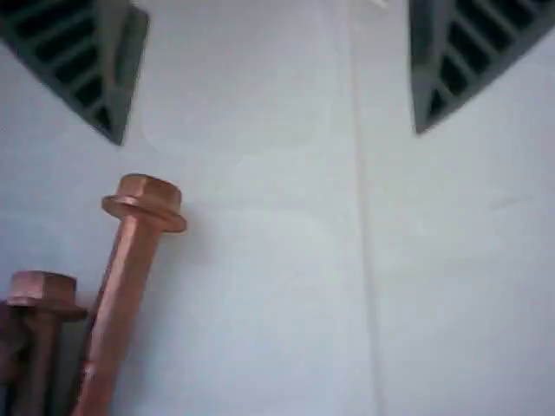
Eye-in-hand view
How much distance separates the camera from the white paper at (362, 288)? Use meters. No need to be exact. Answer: Around 0.24 m.
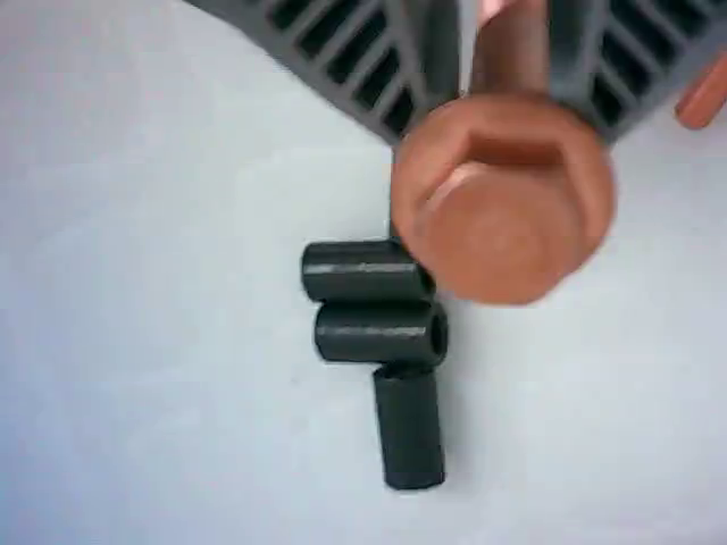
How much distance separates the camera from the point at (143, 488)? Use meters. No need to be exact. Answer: Around 0.26 m.
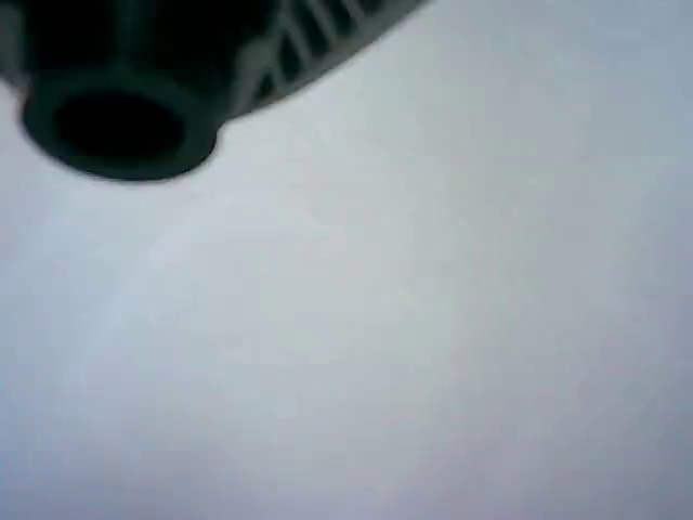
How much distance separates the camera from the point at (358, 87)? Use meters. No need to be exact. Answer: Around 0.18 m.
